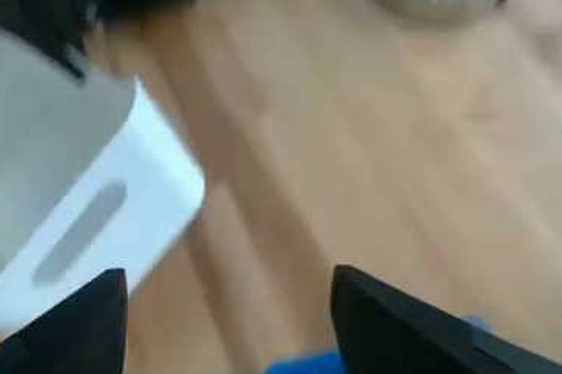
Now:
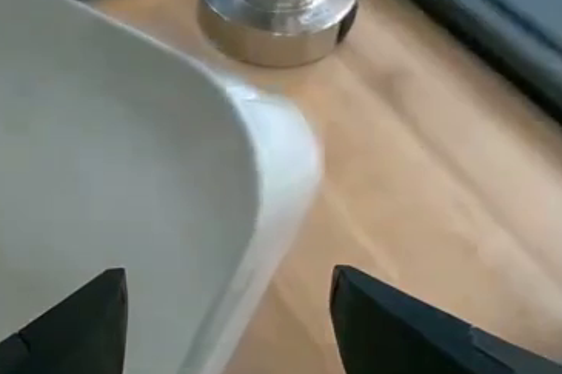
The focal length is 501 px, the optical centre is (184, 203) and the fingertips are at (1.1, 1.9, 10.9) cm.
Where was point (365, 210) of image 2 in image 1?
[512, 165]
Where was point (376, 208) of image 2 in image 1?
[524, 164]
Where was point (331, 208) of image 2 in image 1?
[478, 162]
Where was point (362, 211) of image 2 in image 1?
[509, 166]
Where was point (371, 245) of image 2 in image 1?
[515, 198]
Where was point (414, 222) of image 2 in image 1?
out of view
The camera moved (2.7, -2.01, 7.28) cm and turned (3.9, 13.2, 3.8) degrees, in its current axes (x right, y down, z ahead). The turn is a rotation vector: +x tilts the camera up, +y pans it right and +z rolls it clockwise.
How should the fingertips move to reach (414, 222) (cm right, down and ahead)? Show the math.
Same point in image 1: out of view, so can't triangulate
Depth ≈ 32.8 cm
Right of the camera = (x - centre x) · depth / focal length = (414 - 184) · 32.8 / 501 = 15.1 cm
Down from the camera = (y - centre y) · depth / focal length = (222 - 203) · 32.8 / 501 = 1.2 cm
From the fingertips = (right, down, depth) - fingertips = (15.1, 1.2, 32.8) - (1.1, 1.9, 10.9) = (14.0, -0.7, 21.9) cm
Would closing now pinch that exact spot? no
